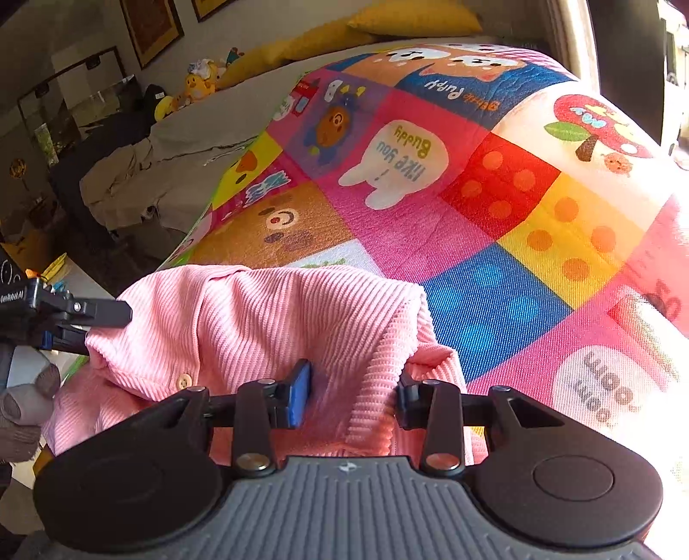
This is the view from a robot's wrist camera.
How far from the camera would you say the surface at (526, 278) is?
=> roughly 21.7 centimeters
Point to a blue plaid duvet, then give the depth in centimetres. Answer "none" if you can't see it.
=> none
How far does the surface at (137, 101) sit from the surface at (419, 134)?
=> roughly 270.8 centimeters
